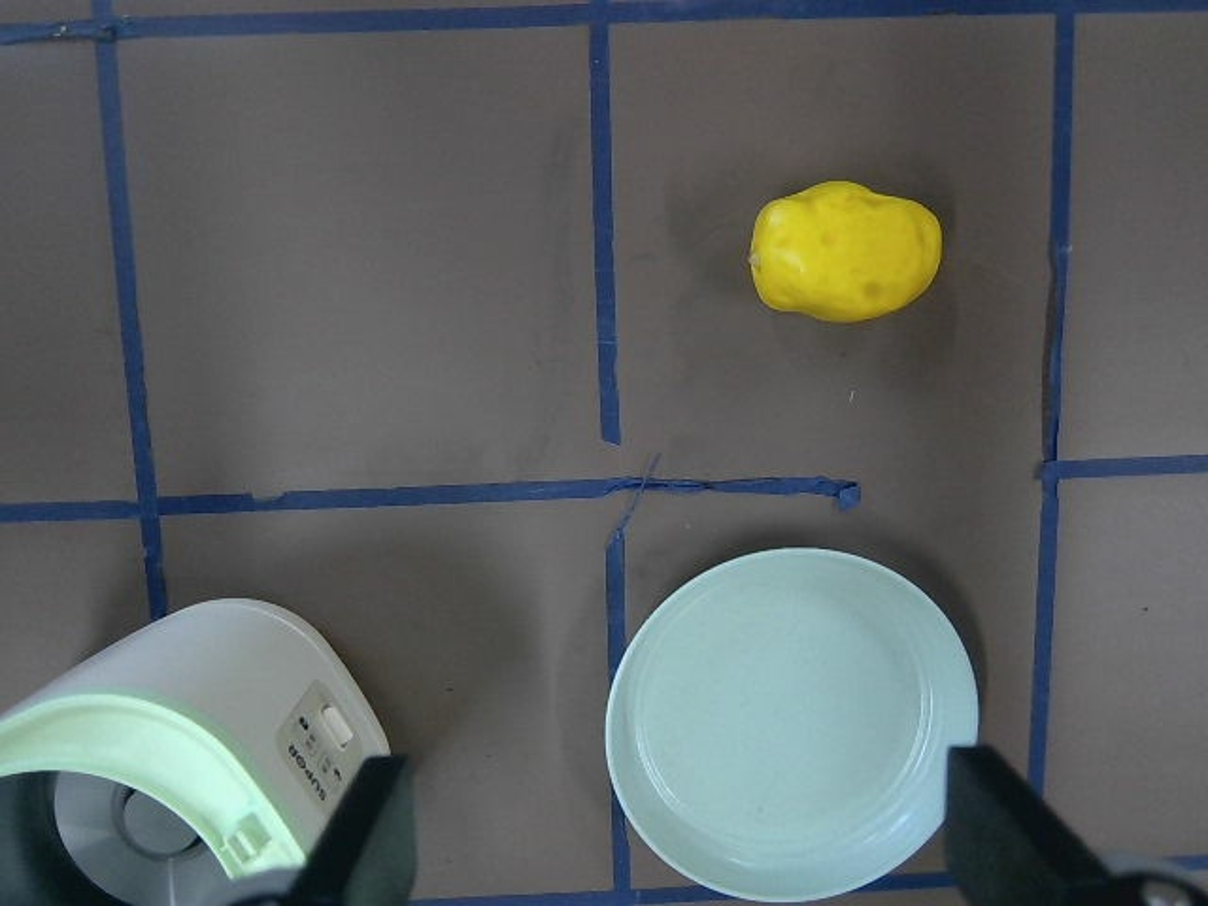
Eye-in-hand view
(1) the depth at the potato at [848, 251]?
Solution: 39.7 cm
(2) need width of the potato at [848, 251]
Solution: 6.4 cm
